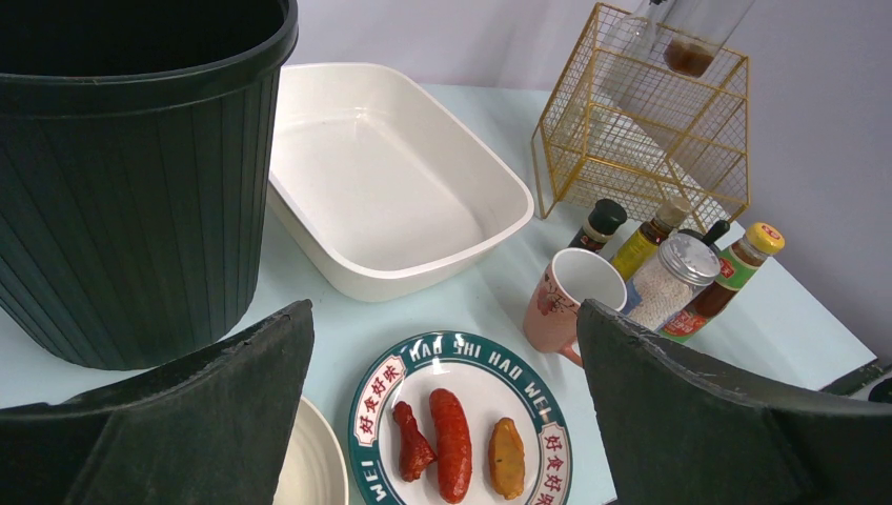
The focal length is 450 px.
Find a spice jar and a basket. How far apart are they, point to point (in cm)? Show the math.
Spice jar: at (680, 270), depth ≈ 43.5 cm
Basket: at (640, 146), depth ≈ 90.0 cm
Offset in the image plane ≈ 27.9 cm
Depth offset = 90.0 − 43.5 = 46.5 cm
Distance = √(offset in the image plane² + depth offset²) = √(27.9² + 46.5²) = 54.2 cm
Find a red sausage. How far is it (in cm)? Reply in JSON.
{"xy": [450, 423], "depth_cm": 38.1}
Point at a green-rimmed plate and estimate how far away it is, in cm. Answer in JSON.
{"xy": [450, 360], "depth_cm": 44.5}
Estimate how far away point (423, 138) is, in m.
0.657
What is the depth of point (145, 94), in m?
0.191
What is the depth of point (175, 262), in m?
0.288
